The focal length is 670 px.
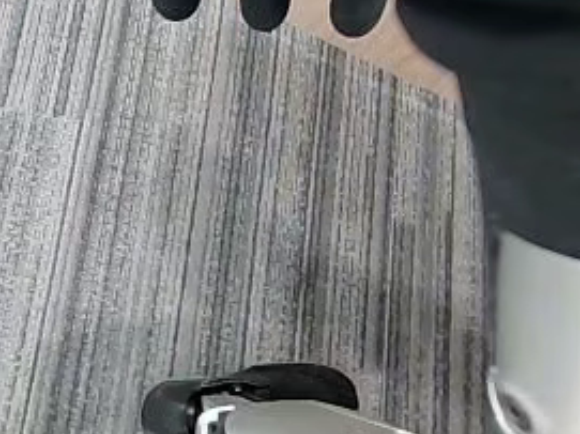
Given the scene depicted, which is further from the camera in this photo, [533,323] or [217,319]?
[217,319]

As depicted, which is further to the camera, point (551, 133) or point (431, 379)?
point (431, 379)

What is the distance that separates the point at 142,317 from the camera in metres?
0.569

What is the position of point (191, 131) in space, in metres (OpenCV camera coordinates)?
(-0.092, -0.081, 0.614)

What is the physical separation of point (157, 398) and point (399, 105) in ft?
1.184

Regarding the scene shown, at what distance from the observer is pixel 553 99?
0.063 metres

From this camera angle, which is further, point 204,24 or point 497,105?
point 204,24

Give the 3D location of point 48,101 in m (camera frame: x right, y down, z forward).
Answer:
(-0.221, -0.106, 0.585)

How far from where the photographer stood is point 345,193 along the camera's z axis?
0.641m

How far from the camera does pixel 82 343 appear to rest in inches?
21.72

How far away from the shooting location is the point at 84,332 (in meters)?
0.554

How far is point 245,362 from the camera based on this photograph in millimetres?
586

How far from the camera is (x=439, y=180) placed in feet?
2.196

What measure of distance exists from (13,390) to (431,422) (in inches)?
14.13

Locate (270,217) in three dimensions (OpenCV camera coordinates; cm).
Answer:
(-1.9, -0.1, 61.7)

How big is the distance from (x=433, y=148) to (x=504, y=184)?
0.614m

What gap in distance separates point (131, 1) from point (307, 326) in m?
0.350

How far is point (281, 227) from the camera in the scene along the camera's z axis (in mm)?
618

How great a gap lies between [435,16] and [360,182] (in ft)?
1.910

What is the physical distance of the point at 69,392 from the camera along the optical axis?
0.542 m

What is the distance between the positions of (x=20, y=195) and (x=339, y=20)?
457 millimetres
